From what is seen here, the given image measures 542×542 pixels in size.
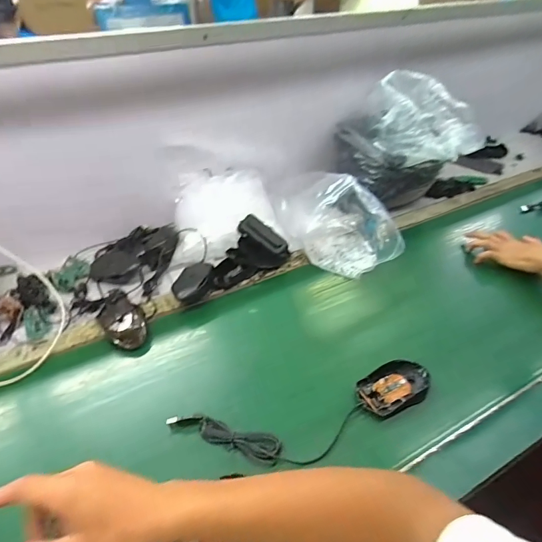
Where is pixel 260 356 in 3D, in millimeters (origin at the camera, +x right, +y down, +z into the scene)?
(-19, 157, 701)

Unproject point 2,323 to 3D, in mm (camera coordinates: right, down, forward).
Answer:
(-461, 91, 654)

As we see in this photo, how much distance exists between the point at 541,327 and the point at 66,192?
1143 millimetres

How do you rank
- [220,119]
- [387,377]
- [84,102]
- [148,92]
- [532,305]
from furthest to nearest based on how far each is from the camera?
[220,119], [148,92], [84,102], [532,305], [387,377]

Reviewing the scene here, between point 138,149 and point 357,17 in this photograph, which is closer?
point 357,17

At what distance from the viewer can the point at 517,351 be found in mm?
679

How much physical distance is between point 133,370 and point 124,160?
31.07 inches

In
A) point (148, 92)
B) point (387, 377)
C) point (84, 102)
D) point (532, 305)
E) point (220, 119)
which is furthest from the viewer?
point (220, 119)

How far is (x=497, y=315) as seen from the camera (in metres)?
0.688

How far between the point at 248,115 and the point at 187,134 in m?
0.214

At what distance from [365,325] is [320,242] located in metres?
0.220

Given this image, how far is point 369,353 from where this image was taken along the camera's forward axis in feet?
2.843

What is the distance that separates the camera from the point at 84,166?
1.074 metres

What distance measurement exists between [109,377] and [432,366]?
622 millimetres

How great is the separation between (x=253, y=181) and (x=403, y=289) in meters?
0.406

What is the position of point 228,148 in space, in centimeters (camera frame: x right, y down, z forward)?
(-14.9, -42.6, 132.1)

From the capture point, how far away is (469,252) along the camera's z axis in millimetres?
803

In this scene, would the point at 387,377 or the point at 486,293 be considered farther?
the point at 486,293

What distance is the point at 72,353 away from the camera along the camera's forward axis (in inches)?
24.10

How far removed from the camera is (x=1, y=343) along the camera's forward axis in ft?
2.062

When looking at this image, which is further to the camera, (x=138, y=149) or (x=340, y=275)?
(x=138, y=149)

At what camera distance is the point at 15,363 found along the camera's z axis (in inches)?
23.81

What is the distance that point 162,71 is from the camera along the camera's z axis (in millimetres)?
1114
